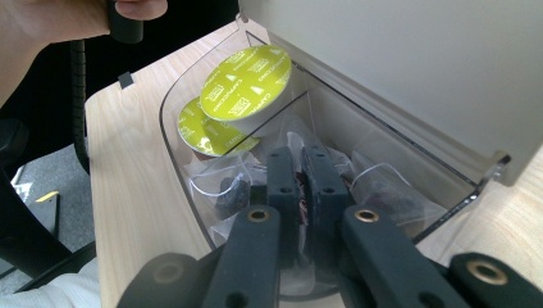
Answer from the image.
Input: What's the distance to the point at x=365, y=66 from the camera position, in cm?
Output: 9.9
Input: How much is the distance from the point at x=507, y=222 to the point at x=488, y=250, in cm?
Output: 2.5
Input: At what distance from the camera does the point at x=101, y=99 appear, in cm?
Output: 42.8
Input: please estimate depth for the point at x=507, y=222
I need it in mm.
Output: 180
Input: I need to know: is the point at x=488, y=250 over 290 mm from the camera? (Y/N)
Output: N
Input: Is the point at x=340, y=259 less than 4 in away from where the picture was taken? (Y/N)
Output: Y
